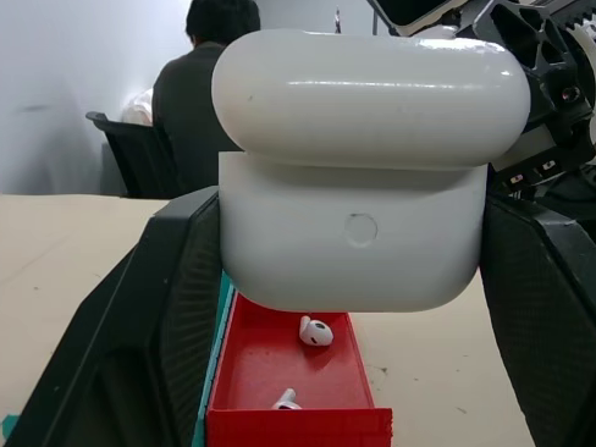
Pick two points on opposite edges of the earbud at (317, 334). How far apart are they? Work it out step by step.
Physical size ≈ 2.3 cm
Edges: (299, 327), (332, 340)
Size in pixels = √((332 - 299)² + (340 - 327)²) = 35 px
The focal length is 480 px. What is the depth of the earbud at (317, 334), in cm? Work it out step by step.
Distance = focal length · physical size / size in pixels = 480 · 2.3 / 35 = 31.5 cm
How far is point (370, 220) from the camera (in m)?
0.09
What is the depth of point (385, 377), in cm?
28.0
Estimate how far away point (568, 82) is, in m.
0.12
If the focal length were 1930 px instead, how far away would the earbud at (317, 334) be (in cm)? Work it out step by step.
Distance = focal length · physical size / size in pixels = 1930 · 2.3 / 35 = 126.8 cm
